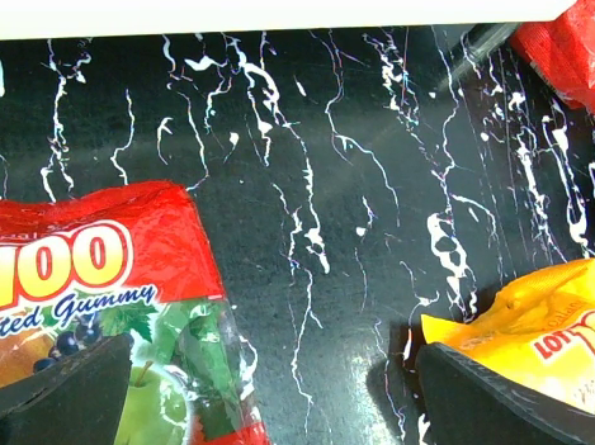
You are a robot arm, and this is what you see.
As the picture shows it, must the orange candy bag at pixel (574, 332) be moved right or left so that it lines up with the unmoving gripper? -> Left
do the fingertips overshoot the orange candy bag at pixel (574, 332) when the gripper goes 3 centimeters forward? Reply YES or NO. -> NO
